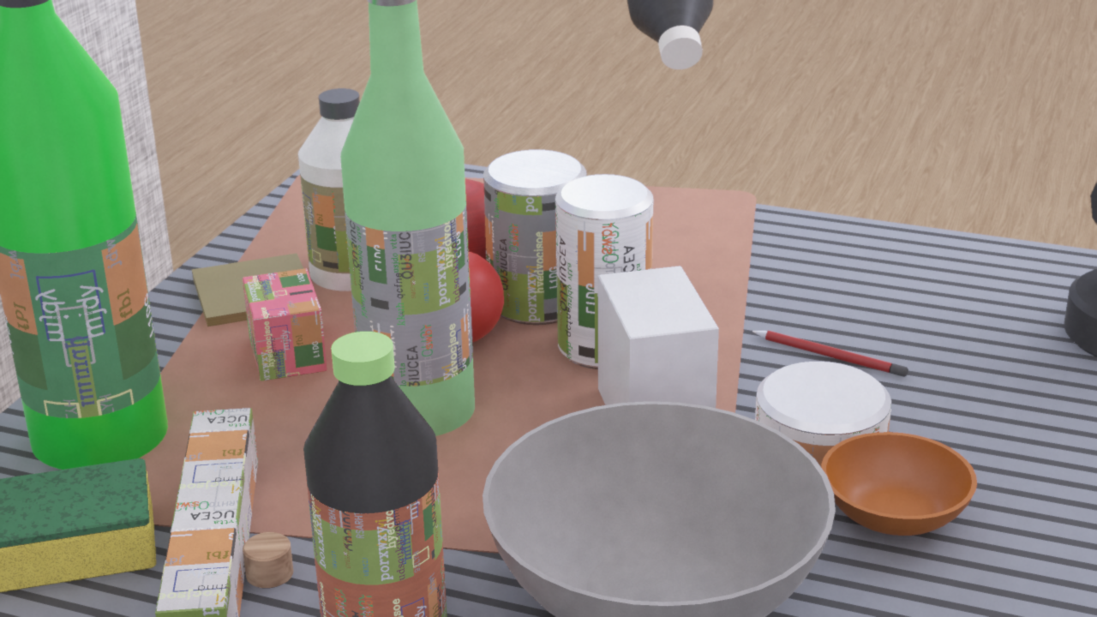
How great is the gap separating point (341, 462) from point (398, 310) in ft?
0.769

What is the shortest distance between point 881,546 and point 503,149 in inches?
83.26

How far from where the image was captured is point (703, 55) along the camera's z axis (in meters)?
3.436

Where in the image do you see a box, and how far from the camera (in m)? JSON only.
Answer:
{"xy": [655, 339], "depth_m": 1.008}

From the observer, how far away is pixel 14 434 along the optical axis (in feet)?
3.560

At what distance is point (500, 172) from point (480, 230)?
7.3 cm

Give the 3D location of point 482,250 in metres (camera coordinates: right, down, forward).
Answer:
(-0.050, -0.043, 1.236)

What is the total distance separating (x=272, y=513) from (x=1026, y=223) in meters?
1.976

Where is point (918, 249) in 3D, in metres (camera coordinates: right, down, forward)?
(0.292, -0.046, 1.300)

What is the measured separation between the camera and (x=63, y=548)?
0.932 metres

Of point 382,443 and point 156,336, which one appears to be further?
point 156,336

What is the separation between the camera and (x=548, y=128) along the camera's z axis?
310.1cm

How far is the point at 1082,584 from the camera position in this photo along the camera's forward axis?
929mm

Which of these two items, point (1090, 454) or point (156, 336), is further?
point (156, 336)

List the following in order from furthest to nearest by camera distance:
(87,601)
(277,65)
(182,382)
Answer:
1. (277,65)
2. (182,382)
3. (87,601)

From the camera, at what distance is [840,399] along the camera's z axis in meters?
1.040

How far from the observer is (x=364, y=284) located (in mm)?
1027

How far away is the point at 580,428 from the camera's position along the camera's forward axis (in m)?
0.968
